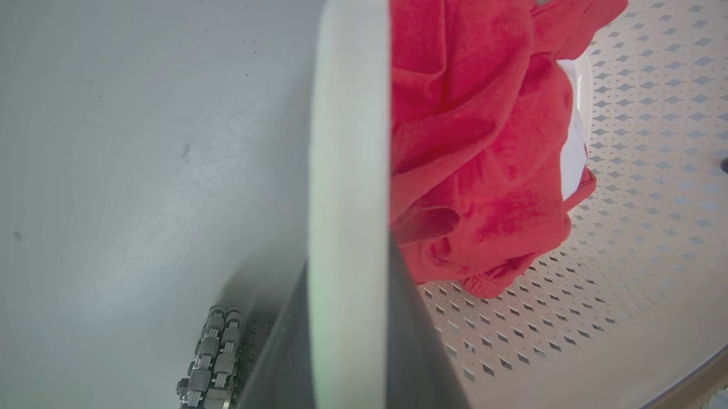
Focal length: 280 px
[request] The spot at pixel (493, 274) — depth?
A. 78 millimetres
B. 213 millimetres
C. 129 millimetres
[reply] B.
